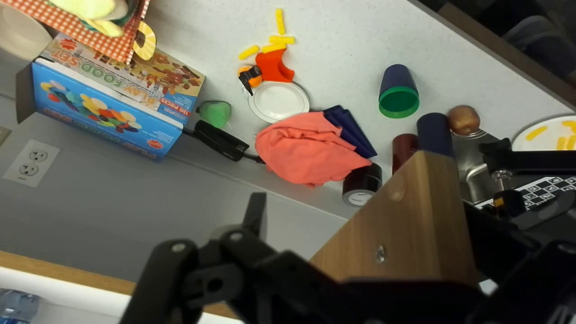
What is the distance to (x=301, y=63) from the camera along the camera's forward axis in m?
0.732

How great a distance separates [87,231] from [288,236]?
52.9 cm

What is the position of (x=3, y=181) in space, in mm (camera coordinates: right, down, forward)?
(-655, 44, 757)

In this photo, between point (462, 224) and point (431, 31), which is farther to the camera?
point (431, 31)

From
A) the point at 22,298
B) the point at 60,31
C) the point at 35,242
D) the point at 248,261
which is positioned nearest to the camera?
the point at 248,261

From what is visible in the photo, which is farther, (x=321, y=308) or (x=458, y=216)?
(x=458, y=216)

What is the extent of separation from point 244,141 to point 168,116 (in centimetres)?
32.0

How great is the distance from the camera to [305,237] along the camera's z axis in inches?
40.58

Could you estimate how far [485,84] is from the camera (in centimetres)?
71.3

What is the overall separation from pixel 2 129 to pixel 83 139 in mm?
166

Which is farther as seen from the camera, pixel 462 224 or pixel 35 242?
pixel 35 242

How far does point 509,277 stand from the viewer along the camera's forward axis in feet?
0.292

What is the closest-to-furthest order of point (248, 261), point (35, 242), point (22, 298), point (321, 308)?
point (321, 308), point (248, 261), point (22, 298), point (35, 242)

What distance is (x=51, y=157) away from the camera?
0.824 m

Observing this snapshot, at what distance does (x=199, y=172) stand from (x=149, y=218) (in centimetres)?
19.7

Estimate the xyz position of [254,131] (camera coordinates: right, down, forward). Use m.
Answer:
(-0.099, -0.088, 0.936)

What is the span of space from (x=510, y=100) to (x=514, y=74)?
0.073 m

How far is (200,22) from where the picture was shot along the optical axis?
677mm

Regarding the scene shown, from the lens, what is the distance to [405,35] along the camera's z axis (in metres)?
0.648

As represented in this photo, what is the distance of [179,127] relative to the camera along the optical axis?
685mm

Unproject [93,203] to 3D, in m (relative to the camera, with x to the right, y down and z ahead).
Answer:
(-0.487, 0.101, 0.822)

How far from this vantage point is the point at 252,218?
131mm

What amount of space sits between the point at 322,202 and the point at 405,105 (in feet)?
1.726
